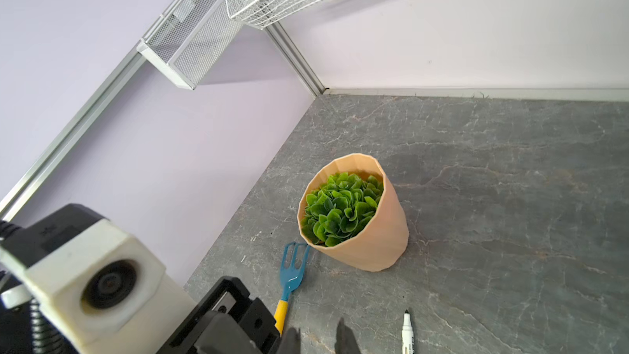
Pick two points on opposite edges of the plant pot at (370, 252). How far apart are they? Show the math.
Actual size ≈ 16.3 cm
Edges: (321, 169), (382, 269)
Size in pixels = √((382 − 321)² + (269 − 169)²) = 117 px
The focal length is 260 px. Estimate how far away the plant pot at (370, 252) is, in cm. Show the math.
Depth = focal length × actual size ÷ size in pixels = 260 × 16.3 ÷ 117 = 36.2 cm
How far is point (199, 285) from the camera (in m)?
0.673
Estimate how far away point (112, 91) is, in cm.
54.8
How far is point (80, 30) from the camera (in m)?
0.513
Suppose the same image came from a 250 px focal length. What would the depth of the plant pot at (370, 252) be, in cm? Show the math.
Depth = focal length × actual size ÷ size in pixels = 250 × 16.3 ÷ 117 = 34.8 cm
